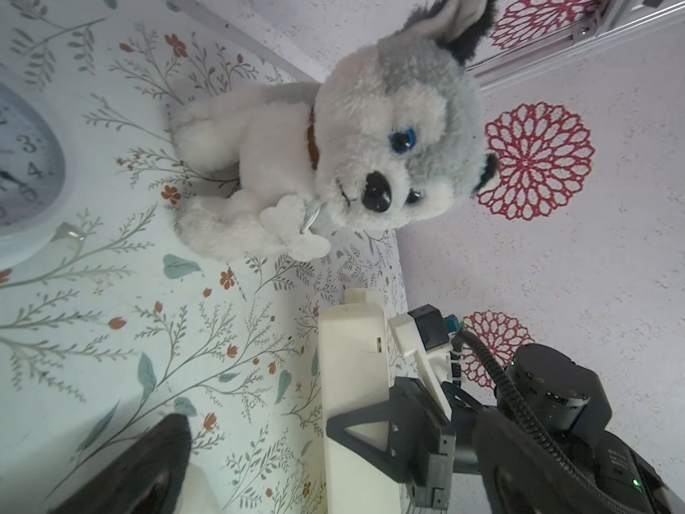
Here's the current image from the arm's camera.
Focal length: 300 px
Could you tell me how far apart point (512,511) and point (13,145) really are?
[A] 0.36 metres
[B] 0.53 metres
[C] 0.16 metres
[D] 0.24 metres
Answer: [D] 0.24 metres
Between point (153,180) and point (385,149), what's closest to the camera?
[A] point (385,149)
[B] point (153,180)
Answer: [A] point (385,149)
What's the z-distance of point (13,145) from the camera?
[A] 0.24 metres
[B] 0.14 metres
[C] 0.41 metres
Answer: [B] 0.14 metres
Does point (663,115) or point (245,108) sit farther from the camera?
[A] point (245,108)
[B] point (663,115)
Answer: [B] point (663,115)
